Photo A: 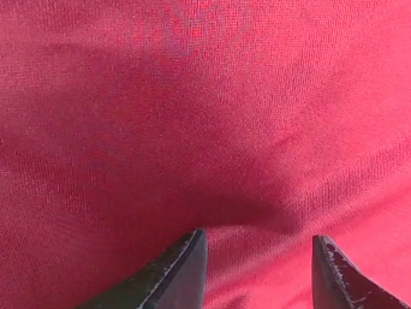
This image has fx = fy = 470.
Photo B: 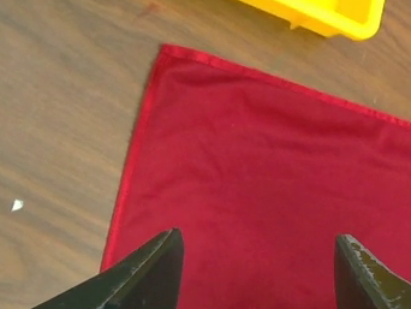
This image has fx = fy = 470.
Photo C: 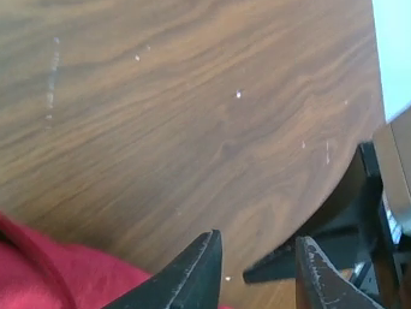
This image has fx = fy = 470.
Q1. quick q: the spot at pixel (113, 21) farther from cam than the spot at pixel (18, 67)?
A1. yes

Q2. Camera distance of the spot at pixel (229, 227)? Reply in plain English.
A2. Close to 36 cm.

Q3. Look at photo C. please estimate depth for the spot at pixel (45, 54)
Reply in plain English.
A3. Roughly 24 cm.

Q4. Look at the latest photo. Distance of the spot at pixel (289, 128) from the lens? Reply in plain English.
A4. 43 cm.

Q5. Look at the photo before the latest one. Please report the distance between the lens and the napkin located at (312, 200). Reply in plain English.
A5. It's about 45 cm away.

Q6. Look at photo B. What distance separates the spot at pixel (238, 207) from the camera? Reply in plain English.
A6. Maybe 43 cm.

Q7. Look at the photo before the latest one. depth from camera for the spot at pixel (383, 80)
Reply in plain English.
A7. 48 cm or so.

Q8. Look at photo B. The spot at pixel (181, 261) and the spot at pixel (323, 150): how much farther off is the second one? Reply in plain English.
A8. The gap is 31 cm.

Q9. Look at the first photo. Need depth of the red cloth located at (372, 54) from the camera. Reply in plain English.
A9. Estimated at 13 cm.

